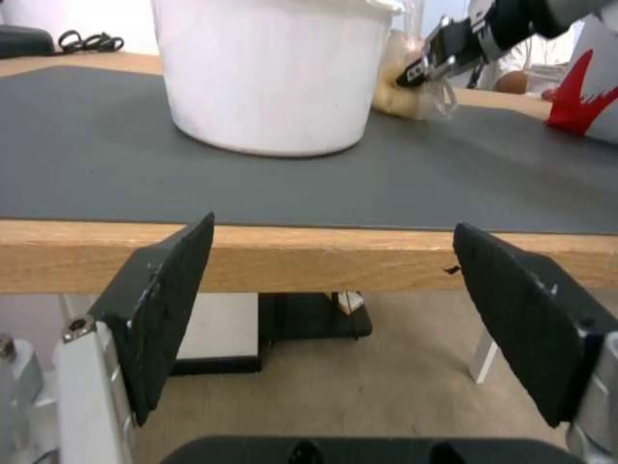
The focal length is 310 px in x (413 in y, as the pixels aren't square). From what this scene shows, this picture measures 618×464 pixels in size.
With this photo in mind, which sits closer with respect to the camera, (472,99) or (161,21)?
(161,21)

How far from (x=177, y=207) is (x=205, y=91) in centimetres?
8.7

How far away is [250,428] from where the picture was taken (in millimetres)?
958

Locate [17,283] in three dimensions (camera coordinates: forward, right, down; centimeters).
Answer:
(17.6, -16.3, 2.0)

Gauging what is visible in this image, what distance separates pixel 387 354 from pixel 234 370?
22.79 inches

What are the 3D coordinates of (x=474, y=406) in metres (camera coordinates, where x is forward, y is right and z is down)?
(1.091, 0.581, 0.449)

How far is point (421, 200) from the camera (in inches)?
9.52

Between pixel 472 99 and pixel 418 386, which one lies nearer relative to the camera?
pixel 472 99

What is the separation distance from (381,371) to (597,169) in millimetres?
922

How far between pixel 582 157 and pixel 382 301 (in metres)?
1.122

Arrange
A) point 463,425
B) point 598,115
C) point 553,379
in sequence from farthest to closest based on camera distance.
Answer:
point 463,425
point 598,115
point 553,379

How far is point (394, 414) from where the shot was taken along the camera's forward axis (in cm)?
104.1

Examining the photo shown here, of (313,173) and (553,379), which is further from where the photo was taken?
(313,173)

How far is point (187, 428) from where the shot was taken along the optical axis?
939 millimetres

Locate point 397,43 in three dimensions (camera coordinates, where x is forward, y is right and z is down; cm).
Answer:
(41.1, 11.8, -18.8)

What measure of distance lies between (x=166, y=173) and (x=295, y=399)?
926 millimetres

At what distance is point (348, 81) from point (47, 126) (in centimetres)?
26.1

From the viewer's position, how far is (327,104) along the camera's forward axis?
0.263 metres

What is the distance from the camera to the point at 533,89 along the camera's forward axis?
0.866 m

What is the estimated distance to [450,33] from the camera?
352 millimetres

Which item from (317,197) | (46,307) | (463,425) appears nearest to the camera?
(317,197)

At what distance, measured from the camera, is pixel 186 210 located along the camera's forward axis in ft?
0.636

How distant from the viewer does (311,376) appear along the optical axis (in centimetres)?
111.7
